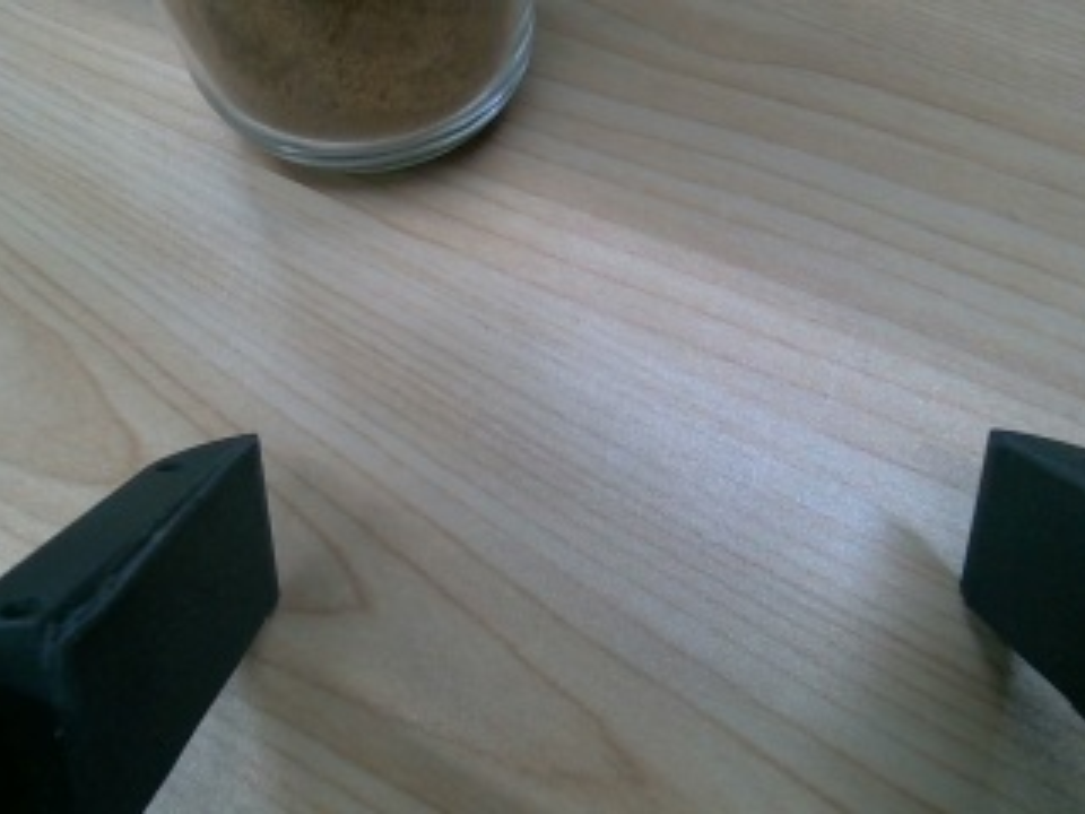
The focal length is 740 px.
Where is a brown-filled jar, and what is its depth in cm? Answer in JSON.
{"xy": [347, 69], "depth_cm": 8.5}
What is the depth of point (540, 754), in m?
0.068
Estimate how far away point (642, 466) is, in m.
0.081
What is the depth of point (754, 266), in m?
0.093
